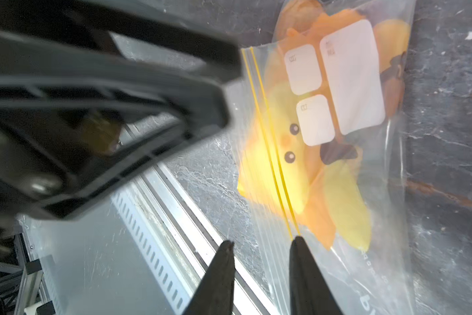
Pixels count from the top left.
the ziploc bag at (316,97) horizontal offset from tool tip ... right: 1.7in
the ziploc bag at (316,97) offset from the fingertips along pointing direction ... 4.0in
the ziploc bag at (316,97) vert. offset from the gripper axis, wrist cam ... up: 1.3in
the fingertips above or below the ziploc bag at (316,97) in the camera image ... below
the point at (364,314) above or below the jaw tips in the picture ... below
